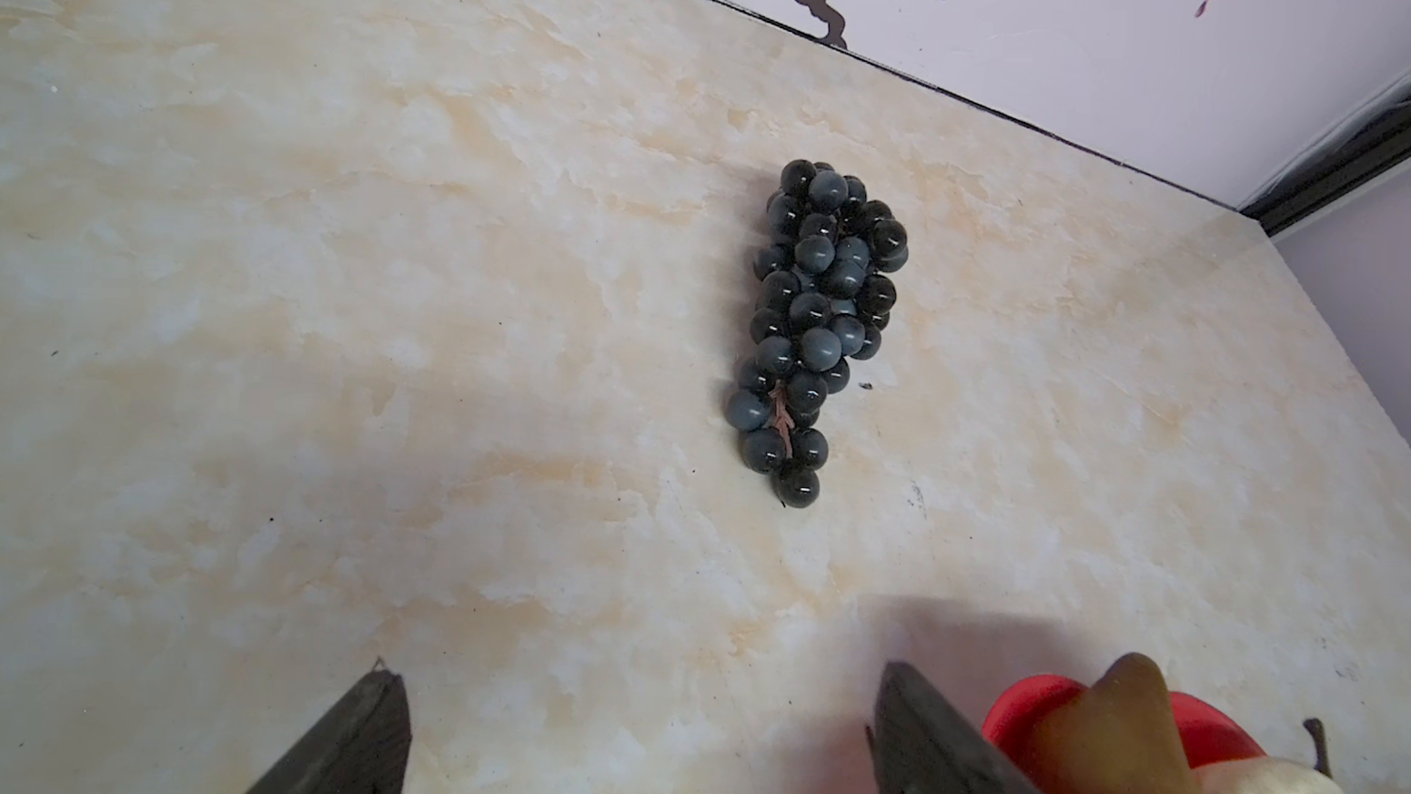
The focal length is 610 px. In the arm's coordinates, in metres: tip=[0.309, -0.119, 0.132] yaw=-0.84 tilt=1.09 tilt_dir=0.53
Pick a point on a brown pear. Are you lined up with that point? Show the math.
Brown pear: pixel (1121, 764)
Going straight down, the gripper lands at: (499, 748)
Offset right in the image ≈ 0.180 m
Offset up in the image ≈ -0.006 m
Image right, in the arm's axes = (cos(yaw), sin(yaw)) = (cos(-0.84), sin(-0.84)) = (0.667, -0.745)
Image up, in the arm's axes = (-sin(yaw), cos(yaw)) = (0.745, 0.667)
Move = offset right × image right + offset up × image up = 0.180 × (0.667, -0.745) + (-0.006) × (0.745, 0.667) = (0.116, -0.138) m
Target = tip + move = (0.309, -0.119) + (0.116, -0.138) = (0.425, -0.257) m
Distance to move = √(0.116² + (-0.138)²) = 0.180 m
Lined up (within 0.02 m)? 0.180 ≥ 0.02, so no
